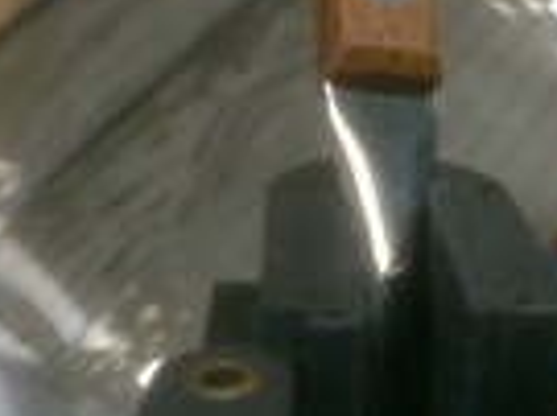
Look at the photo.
### What depth would a depth sensor at the camera report for the spot at (241, 150)?
257mm

### Who's farther from the camera here, the spot at (315, 331) or the spot at (183, 261)?
The spot at (183, 261)

### Which object, the spot at (402, 117) or the spot at (253, 39), has more distance to the camera?
The spot at (253, 39)

### How far apart, point to point, are the spot at (389, 92) and the spot at (253, 39)?
198mm

